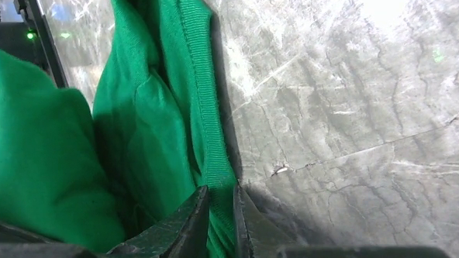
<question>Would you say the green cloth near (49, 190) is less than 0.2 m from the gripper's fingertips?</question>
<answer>yes</answer>
